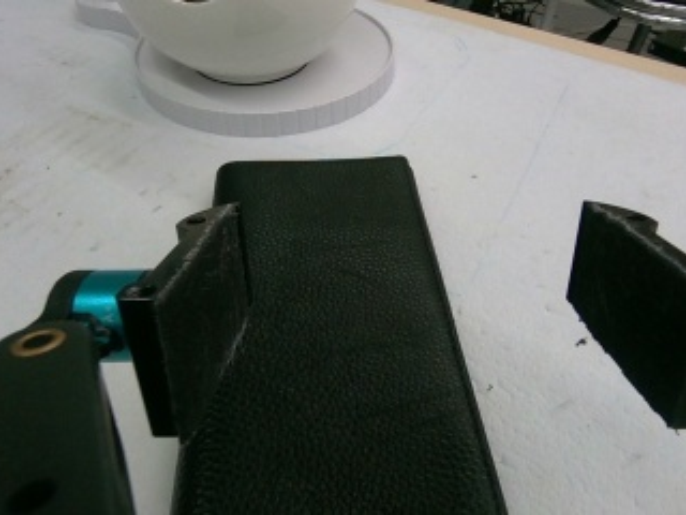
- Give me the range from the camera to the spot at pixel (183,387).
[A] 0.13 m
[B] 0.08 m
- B
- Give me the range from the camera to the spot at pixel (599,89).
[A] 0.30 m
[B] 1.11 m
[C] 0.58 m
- A
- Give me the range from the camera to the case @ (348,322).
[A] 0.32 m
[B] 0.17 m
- B
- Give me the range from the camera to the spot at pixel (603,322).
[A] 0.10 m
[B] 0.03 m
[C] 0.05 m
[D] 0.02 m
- A
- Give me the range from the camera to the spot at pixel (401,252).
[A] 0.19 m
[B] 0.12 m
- A
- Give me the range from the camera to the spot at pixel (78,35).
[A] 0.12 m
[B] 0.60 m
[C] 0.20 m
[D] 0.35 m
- D
